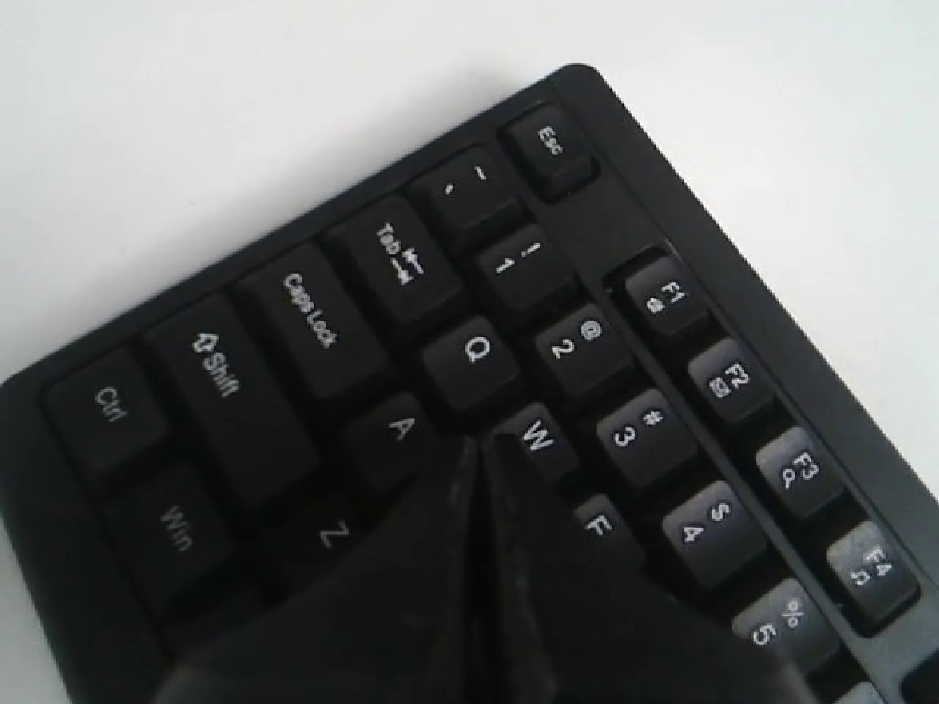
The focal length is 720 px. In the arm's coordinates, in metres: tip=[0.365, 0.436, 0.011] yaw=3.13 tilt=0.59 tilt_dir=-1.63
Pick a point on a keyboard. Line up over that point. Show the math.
Keyboard: pixel (525, 282)
Where the gripper would land: (476, 525)
Gap right in the picture ≈ 0.008 m
Gap up in the picture ≈ 0.044 m
Picture right, in the arm's axes = (cos(yaw), sin(yaw)) = (cos(3.13), sin(3.13)) = (-1.000, 0.012)
Picture up, in the arm's axes = (-sin(yaw), cos(yaw)) = (-0.012, -1.000)
Move = gap right · picture right + gap up · picture up = 0.008 · (-1.000, 0.012) + 0.044 · (-0.012, -1.000) = (-0.009, -0.044) m
Target = tip + move = (0.365, 0.436) + (-0.009, -0.044) = (0.356, 0.392) m
Length of the move = √((-0.009)² + (-0.044)²) = 0.045 m
Lined up before the move (within 0.02 m)? 0.045 ≥ 0.02, so no
